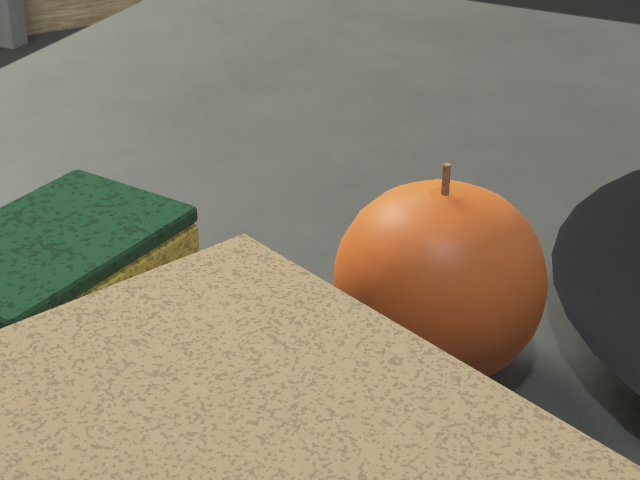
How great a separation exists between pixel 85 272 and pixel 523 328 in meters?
0.14

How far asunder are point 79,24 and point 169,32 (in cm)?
223.0

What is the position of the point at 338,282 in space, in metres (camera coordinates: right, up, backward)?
(0.006, -0.013, -0.361)

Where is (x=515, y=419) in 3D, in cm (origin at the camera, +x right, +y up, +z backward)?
(4.9, -4.5, -28.7)

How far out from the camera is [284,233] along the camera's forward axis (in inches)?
18.36

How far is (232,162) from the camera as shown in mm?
527

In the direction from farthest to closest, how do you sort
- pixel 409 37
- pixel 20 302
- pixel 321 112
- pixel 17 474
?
pixel 409 37 → pixel 321 112 → pixel 20 302 → pixel 17 474

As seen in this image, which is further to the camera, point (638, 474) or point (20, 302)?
point (20, 302)

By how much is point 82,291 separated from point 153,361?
6.4 cm

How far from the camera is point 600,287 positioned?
0.40m

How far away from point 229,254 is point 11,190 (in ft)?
0.58

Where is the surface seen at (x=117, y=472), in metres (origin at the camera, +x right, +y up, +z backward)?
(-0.048, -0.055, -0.268)

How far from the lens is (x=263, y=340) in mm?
317

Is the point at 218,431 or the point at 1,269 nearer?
the point at 218,431

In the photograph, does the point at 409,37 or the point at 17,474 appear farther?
the point at 409,37

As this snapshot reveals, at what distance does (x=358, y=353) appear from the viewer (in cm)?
31.2

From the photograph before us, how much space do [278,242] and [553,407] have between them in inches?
5.58

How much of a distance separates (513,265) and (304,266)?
4.66 inches

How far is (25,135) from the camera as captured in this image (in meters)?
0.55

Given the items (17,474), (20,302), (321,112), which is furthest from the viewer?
(321,112)

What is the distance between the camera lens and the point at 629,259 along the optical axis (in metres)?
0.42

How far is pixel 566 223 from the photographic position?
0.43 meters

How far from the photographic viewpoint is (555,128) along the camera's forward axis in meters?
0.56
